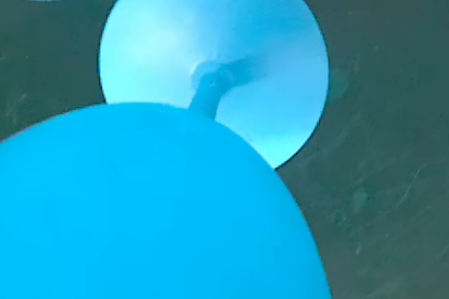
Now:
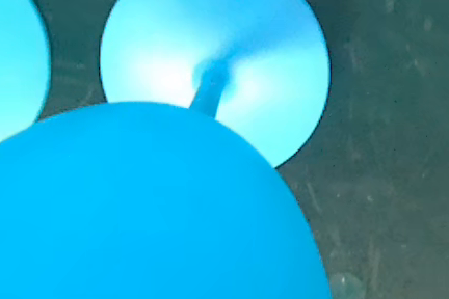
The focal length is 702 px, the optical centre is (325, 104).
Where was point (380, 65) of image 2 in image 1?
out of view
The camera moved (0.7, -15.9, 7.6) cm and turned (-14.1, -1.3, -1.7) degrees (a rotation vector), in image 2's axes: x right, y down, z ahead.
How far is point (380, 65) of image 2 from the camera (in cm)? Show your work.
Same point in image 1: out of view, so can't triangulate
Estimated depth ≈ 25.2 cm
